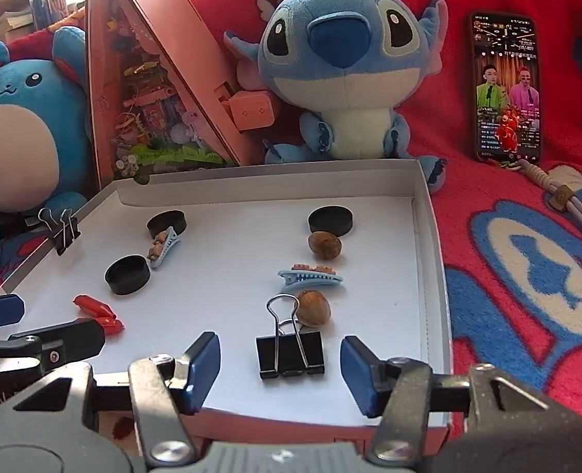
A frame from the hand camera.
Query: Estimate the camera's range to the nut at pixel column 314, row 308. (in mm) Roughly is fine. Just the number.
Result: 204
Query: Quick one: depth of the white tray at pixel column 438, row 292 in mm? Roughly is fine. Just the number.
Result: 181
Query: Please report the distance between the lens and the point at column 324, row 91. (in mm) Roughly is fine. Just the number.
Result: 291
